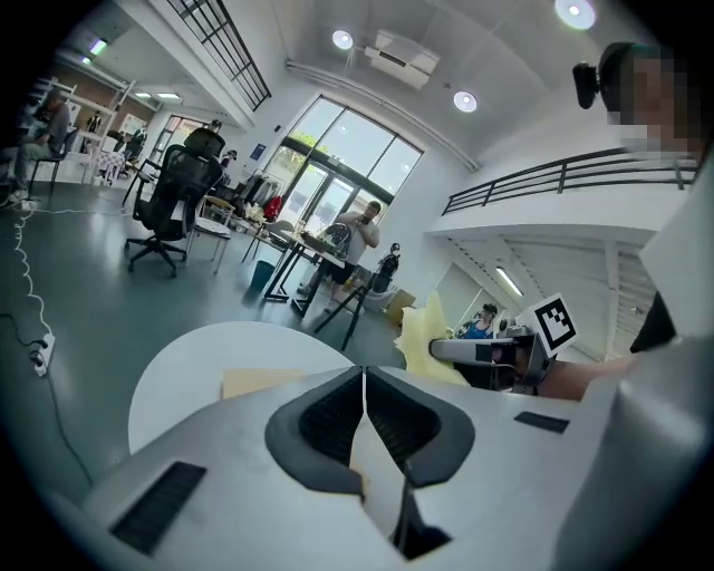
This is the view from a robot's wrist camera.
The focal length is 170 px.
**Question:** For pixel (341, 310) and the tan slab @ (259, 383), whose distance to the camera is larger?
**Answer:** pixel (341, 310)

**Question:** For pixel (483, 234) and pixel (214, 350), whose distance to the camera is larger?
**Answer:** pixel (483, 234)

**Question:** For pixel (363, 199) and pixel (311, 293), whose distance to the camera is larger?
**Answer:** pixel (363, 199)

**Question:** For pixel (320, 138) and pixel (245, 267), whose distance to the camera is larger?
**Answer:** pixel (320, 138)

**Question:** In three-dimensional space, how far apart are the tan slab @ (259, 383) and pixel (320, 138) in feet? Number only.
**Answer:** 18.1

